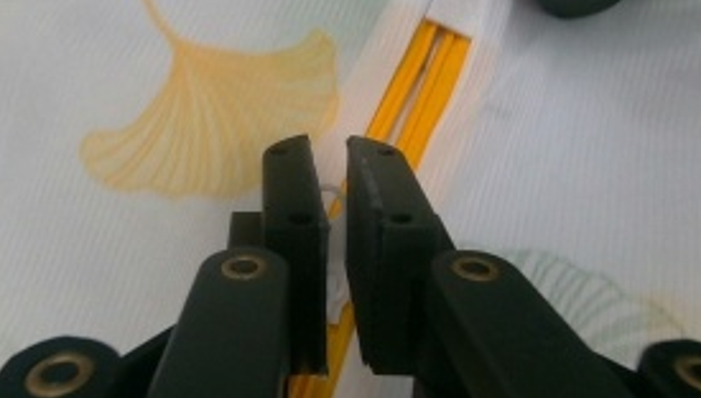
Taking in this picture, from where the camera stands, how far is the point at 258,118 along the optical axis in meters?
0.115

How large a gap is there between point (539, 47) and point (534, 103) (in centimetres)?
1.5

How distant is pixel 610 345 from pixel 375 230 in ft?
0.208

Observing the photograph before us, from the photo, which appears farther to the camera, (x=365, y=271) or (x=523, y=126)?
(x=523, y=126)

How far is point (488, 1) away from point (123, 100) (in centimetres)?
8.6

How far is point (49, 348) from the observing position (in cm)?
6.0

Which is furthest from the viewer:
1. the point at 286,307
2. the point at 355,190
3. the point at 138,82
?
the point at 138,82

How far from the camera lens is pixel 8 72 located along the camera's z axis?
0.365 feet

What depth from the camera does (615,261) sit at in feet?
0.389

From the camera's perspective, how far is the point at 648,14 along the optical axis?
139 millimetres

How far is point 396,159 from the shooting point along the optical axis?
0.094 meters

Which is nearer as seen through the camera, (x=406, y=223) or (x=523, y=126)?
(x=406, y=223)

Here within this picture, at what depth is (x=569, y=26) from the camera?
0.444ft

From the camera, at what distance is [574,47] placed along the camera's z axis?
134 mm

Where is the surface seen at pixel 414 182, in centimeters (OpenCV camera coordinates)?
(1.0, -0.3, 8.7)

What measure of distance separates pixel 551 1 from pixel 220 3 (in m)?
0.075

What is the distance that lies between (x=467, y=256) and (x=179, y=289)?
2.15 inches

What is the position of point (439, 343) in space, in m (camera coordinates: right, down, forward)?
(0.011, 0.019, 0.074)

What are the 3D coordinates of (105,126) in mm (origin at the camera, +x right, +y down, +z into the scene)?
(-51, -15, 110)

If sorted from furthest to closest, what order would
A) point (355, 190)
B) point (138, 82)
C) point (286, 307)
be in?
1. point (138, 82)
2. point (355, 190)
3. point (286, 307)

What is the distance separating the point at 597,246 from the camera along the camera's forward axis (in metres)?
0.119

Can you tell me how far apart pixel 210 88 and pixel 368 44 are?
37 mm
